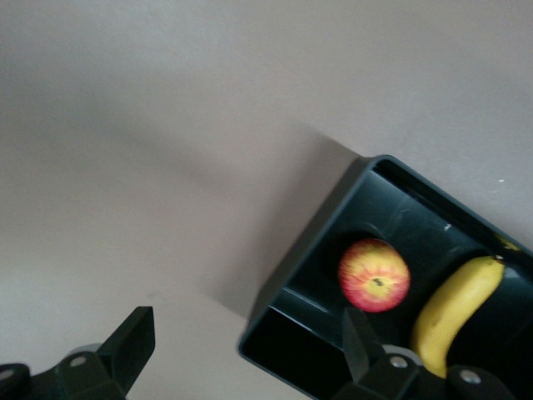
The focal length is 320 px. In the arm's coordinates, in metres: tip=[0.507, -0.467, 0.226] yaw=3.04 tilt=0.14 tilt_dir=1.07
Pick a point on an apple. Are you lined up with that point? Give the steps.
Apple: pixel (373, 275)
Where the gripper would land: (270, 214)
Gap right in the image ≈ 0.107 m
Gap up in the image ≈ -0.046 m
Image right, in the arm's axes = (cos(yaw), sin(yaw)) = (cos(3.04), sin(3.04)) = (-0.995, 0.101)
Image up, in the arm's axes = (-sin(yaw), cos(yaw)) = (-0.101, -0.995)
Move = gap right · image right + gap up · image up = 0.107 · (-0.995, 0.101) + (-0.046) · (-0.101, -0.995) = (-0.102, 0.057) m
New position = tip + move = (0.507, -0.467) + (-0.102, 0.057) = (0.405, -0.410) m
Distance to move = √((-0.102)² + 0.057²) = 0.117 m
Lined up (within 0.02 m)? 0.117 ≥ 0.02, so no
